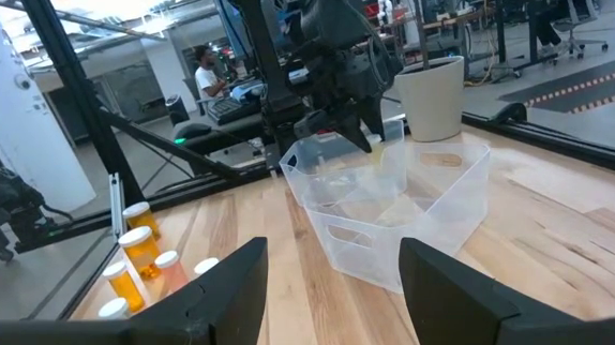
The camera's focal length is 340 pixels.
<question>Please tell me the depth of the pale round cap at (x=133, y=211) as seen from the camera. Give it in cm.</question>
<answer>59.7 centimeters</answer>
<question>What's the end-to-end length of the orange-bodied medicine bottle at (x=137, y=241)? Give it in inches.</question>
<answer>3.0 inches</answer>
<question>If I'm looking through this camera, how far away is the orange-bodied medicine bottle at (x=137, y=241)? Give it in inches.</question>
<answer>19.4 inches</answer>
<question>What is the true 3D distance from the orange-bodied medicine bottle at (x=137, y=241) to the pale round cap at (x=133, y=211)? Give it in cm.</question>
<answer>12.5 centimeters</answer>
